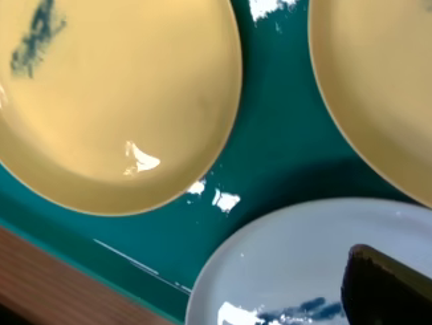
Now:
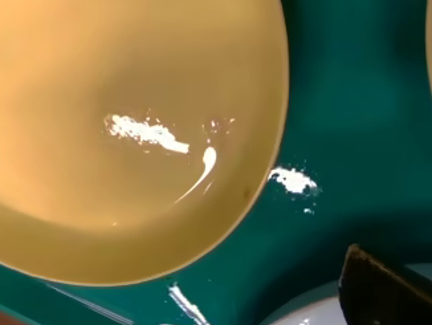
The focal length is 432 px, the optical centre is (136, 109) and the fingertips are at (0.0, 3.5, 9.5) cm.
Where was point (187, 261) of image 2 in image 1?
[174, 196]
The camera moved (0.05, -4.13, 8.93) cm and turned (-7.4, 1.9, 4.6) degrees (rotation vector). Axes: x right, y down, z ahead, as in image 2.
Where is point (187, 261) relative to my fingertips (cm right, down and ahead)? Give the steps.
Match in image 1: (174, 196)
Lens distortion: small
Without the rotation = (174, 196) rotated by (7.4, -1.9, -4.6) degrees = (164, 136)
Disparity in y = 136 - 261 = -125 px
Pixels from centre = 136 - 109 = 27 px
Depth = (focal length × move down - pixels from centre × move ahead) / disparity = (432 × (-4.13) - 27 × 8.93) / (-125) = (-1784.16 - 241.11) / (-125) = -2025.27 / (-125) = 16.2 cm
Right of the camera = (x - centre x) × depth / focal length = (187 - 136) × 16.2 / 432 = 1.9 cm
Down from the camera = (y - centre y) × depth / focal length = (261 - 109) × 16.2 / 432 = 5.7 cm
Offset = (right, down, depth) - fingertips = (1.9, 5.7, 16.2) - (0.0, 3.5, 9.5) = (1.9, 2.2, 6.7) cm
Between the fingers? no
